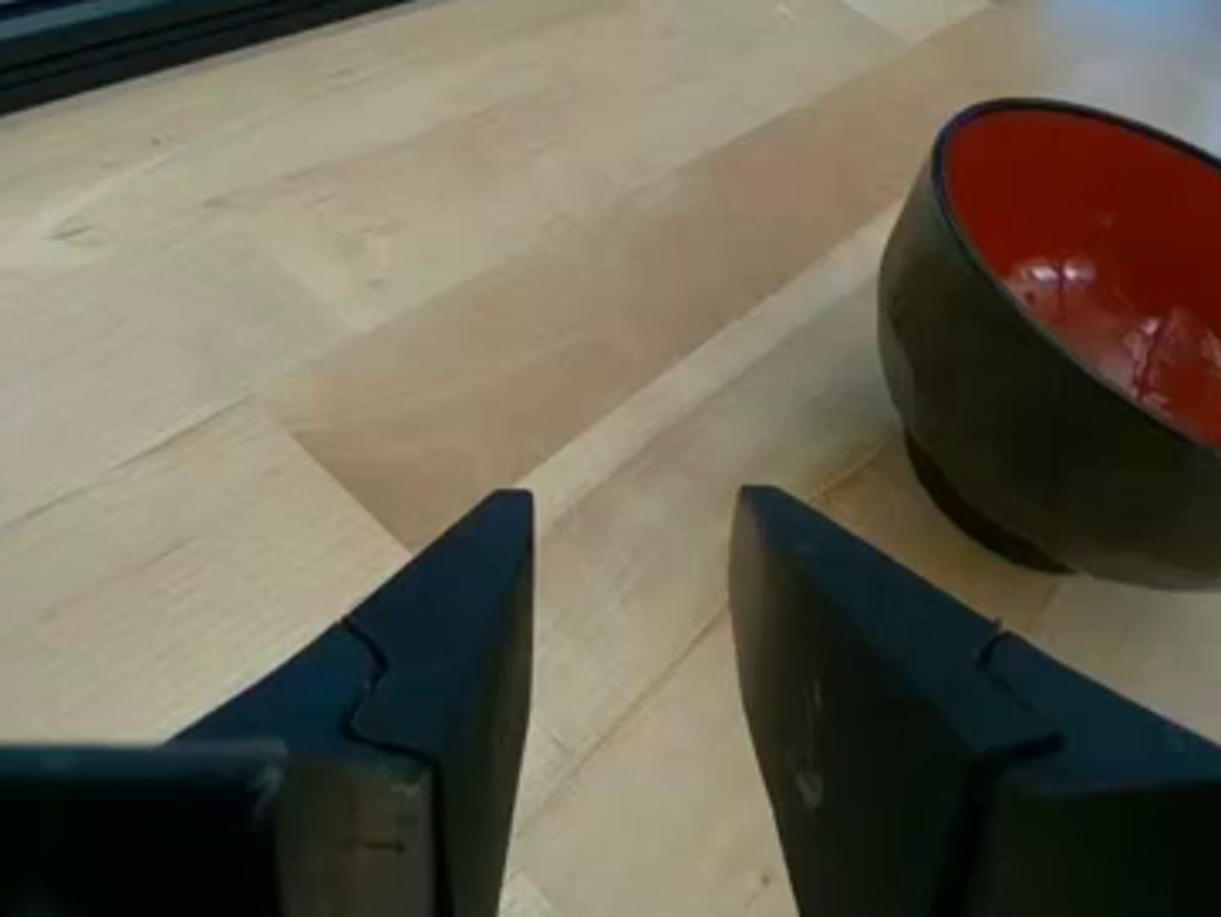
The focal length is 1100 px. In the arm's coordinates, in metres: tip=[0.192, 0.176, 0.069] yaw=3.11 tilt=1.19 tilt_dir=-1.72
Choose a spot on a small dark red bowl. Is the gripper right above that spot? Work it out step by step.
Small dark red bowl: pixel (1138, 251)
Where the gripper would land: (446, 878)
Error right in the picture ≈ 0.151 m
Error up in the picture ≈ 0.139 m
Picture right, in the arm's axes = (cos(yaw), sin(yaw)) = (cos(3.11), sin(3.11)) = (-1.000, 0.032)
Picture up, in the arm's axes = (-sin(yaw), cos(yaw)) = (-0.032, -1.000)
Move = error right × picture right + error up × picture up = 0.151 × (-1.000, 0.032) + 0.139 × (-0.032, -1.000) = (-0.155, -0.134) m
New position = tip + move = (0.192, 0.176) + (-0.155, -0.134) = (0.037, 0.042) m
Length of the move = √((-0.155)² + (-0.134)²) = 0.205 m
Lined up (within 0.02 m)? 0.205 ≥ 0.02, so no
